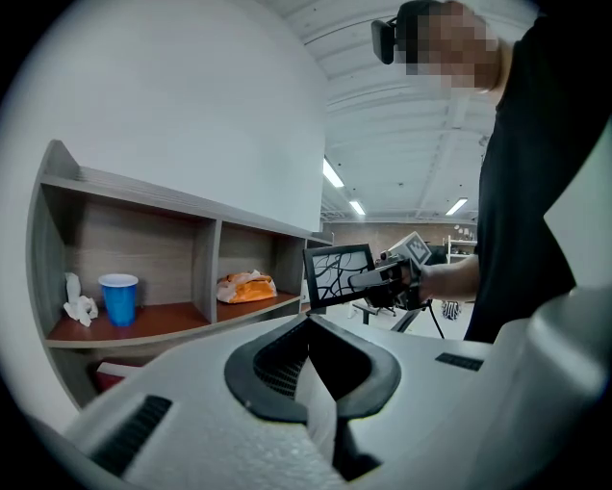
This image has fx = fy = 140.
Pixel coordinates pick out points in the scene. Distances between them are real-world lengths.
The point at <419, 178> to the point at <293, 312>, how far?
about 3.71 metres
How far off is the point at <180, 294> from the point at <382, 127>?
about 2.61 metres
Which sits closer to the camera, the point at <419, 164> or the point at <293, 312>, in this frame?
the point at <293, 312>
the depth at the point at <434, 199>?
about 3.19 metres
